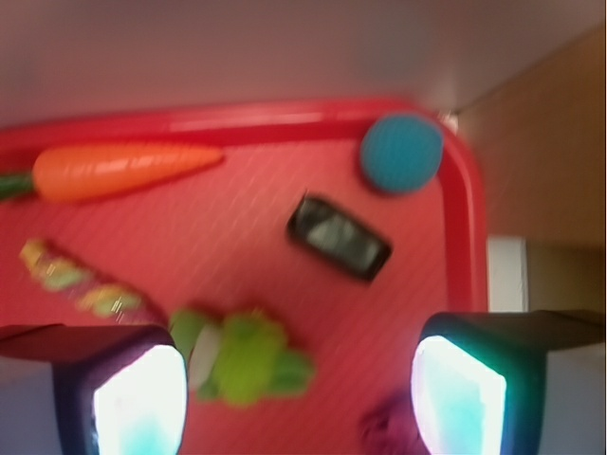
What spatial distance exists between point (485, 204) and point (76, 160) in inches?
8.76

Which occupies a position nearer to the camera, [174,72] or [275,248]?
[174,72]

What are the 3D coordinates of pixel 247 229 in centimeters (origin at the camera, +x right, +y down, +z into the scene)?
(-2.4, -0.1, 18.0)

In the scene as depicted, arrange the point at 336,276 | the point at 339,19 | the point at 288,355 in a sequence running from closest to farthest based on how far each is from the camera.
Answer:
1. the point at 339,19
2. the point at 288,355
3. the point at 336,276

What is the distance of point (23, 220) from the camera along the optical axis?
16.9cm

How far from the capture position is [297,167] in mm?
181

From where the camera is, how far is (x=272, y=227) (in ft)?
0.593

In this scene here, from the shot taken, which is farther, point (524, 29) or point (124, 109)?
point (124, 109)

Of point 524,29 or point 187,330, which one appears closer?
point 524,29

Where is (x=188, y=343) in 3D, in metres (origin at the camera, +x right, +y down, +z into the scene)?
(-0.049, 0.054, 0.150)

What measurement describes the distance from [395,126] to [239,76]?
78 mm

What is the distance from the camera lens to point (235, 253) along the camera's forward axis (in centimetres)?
17.9

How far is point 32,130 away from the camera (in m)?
0.157

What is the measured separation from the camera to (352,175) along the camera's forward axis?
18.4 centimetres

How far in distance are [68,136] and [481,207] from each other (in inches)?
9.02

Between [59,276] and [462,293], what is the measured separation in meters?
0.227

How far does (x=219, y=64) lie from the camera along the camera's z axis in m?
0.128

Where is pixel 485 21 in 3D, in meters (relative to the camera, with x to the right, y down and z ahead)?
(0.073, -0.078, 0.107)

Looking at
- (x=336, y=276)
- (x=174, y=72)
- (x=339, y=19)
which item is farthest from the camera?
(x=336, y=276)

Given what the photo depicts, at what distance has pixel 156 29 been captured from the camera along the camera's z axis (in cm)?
10.3

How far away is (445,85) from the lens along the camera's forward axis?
0.514 feet

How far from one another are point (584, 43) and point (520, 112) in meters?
0.043

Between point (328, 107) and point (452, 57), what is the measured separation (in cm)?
6.3
